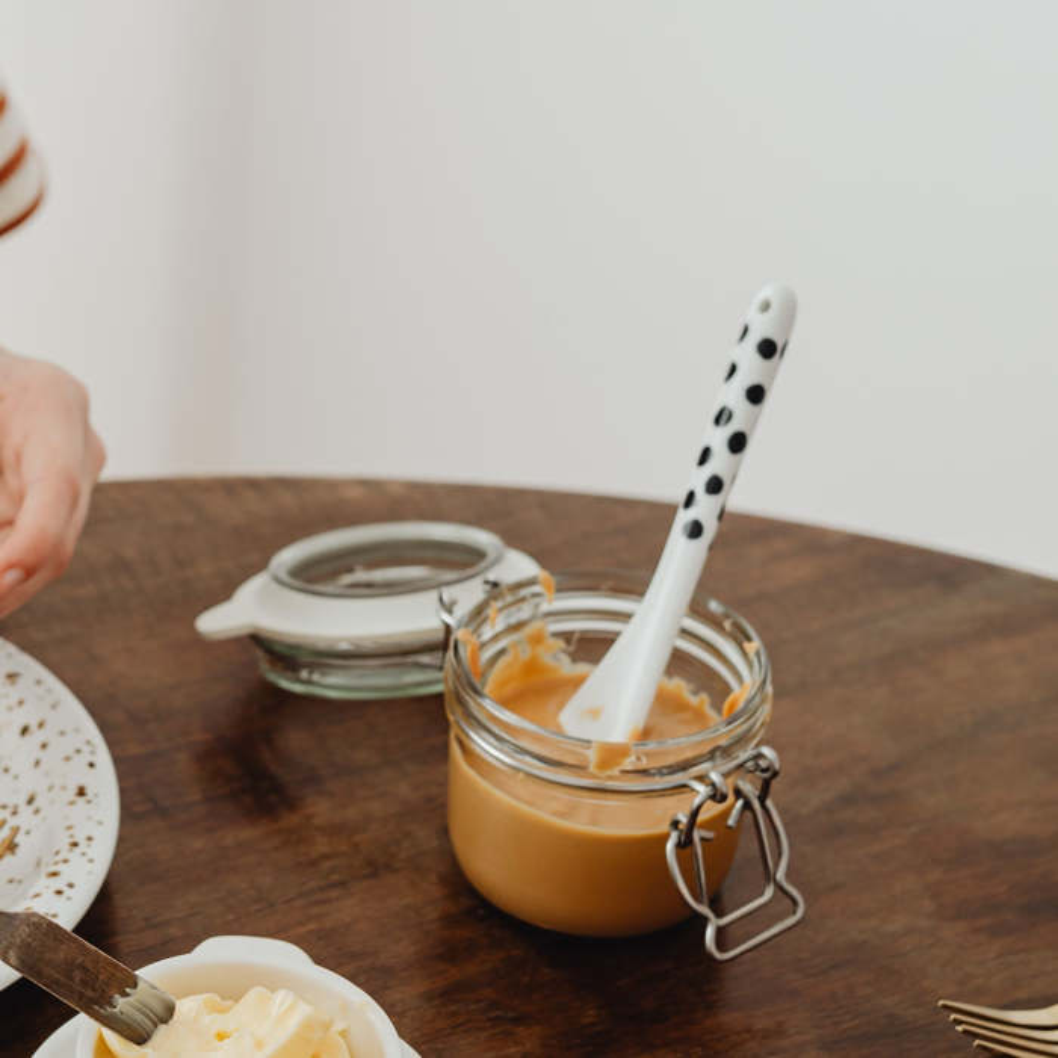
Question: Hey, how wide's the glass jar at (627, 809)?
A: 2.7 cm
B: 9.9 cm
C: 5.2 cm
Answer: B

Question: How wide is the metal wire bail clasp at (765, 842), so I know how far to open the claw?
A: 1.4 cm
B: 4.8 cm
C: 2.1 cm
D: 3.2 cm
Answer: D

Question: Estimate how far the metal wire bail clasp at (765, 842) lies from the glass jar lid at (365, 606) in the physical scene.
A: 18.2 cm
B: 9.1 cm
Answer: A

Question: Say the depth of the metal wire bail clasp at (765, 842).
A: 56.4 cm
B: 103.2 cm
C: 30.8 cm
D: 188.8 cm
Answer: A

